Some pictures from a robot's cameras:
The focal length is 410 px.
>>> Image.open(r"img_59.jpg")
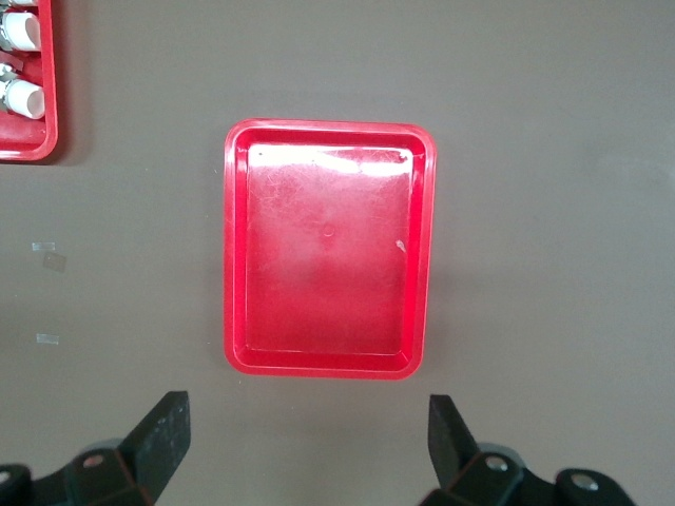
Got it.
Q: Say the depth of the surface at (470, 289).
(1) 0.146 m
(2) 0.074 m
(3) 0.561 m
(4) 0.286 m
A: (3) 0.561 m
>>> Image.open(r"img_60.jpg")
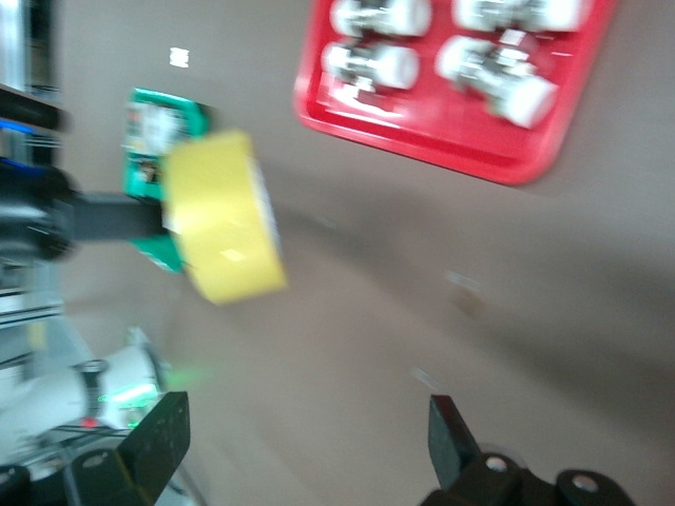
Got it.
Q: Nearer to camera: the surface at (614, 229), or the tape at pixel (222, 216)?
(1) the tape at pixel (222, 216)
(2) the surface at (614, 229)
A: (1) the tape at pixel (222, 216)
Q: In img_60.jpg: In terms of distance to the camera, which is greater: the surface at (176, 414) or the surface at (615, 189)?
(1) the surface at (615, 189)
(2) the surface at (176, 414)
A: (1) the surface at (615, 189)
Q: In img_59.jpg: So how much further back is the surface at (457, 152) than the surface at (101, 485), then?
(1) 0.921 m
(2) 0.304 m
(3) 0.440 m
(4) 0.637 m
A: (3) 0.440 m
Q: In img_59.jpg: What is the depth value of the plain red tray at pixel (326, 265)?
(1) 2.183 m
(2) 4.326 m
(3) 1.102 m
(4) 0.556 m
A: (4) 0.556 m
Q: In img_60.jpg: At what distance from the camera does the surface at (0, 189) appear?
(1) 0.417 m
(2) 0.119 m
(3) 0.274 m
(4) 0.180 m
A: (3) 0.274 m
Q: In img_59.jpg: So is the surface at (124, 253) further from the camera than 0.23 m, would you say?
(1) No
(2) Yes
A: (2) Yes
